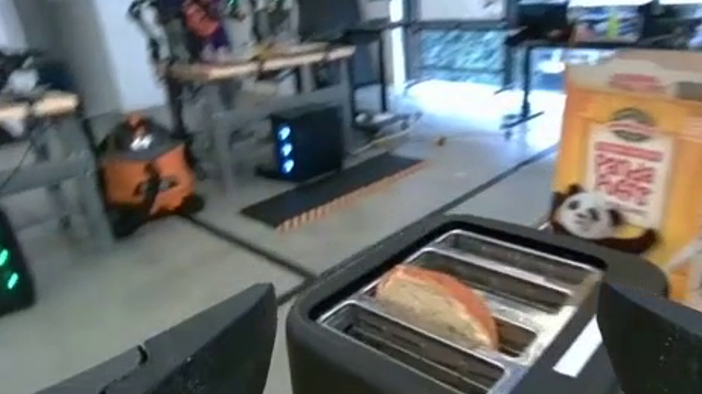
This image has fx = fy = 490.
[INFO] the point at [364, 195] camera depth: 3.2 m.
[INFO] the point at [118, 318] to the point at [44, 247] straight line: 1.1 m.
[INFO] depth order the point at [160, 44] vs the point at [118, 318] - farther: The point at [160, 44].
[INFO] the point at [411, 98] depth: 5.3 m.
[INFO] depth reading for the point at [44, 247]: 2.9 m.
